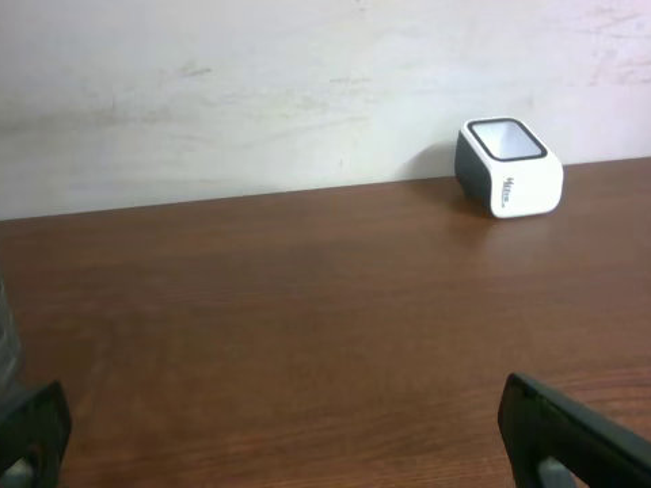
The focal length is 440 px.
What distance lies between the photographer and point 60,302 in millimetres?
409

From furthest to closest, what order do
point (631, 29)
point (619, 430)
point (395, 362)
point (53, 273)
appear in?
point (631, 29), point (53, 273), point (395, 362), point (619, 430)

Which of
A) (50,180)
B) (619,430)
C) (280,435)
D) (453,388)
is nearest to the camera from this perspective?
(619,430)

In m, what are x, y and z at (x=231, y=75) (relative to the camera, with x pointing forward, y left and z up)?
(0.553, 0.121, 0.215)

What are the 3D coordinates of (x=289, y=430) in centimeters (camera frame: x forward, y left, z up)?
(28.9, 2.4, -12.3)

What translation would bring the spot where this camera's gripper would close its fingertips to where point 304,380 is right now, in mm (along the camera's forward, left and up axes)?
(232, 7, -67)

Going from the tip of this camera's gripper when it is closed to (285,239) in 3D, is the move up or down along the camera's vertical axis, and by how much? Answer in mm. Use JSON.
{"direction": "up", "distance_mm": 39}

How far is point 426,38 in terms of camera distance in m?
0.577

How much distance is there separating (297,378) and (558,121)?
569mm

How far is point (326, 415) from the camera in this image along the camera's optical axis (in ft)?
0.986

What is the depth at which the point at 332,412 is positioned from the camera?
0.990ft

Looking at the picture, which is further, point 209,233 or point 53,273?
point 209,233

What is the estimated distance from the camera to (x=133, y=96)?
54.4cm

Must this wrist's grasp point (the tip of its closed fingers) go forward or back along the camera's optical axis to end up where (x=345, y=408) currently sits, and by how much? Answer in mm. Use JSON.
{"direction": "forward", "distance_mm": 211}

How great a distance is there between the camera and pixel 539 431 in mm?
85

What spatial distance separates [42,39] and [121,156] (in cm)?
16.1

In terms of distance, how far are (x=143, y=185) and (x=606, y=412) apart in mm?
567

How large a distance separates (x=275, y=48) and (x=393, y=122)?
0.625 feet

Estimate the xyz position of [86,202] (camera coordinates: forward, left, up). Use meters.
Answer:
(0.598, 0.341, 0.059)

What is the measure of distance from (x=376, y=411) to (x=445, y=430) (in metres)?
0.045

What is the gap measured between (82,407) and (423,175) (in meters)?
0.537

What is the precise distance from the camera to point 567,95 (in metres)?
0.652

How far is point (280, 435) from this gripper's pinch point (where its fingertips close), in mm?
213

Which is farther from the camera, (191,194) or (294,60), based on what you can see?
(191,194)

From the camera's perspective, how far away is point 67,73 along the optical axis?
0.516m

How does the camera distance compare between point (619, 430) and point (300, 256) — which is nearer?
point (619, 430)

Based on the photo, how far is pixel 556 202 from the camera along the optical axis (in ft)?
1.804
